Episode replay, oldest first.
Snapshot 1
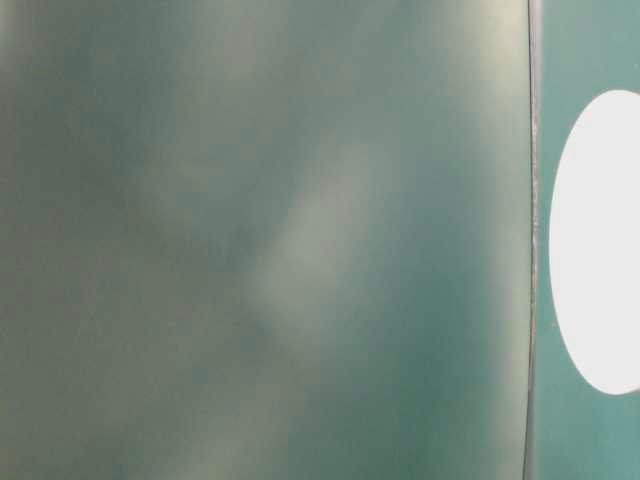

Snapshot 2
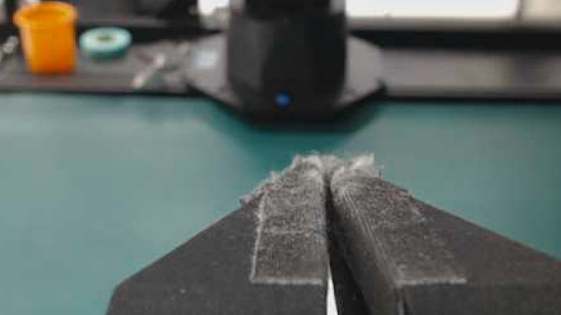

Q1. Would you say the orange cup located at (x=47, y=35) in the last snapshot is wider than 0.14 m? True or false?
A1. false

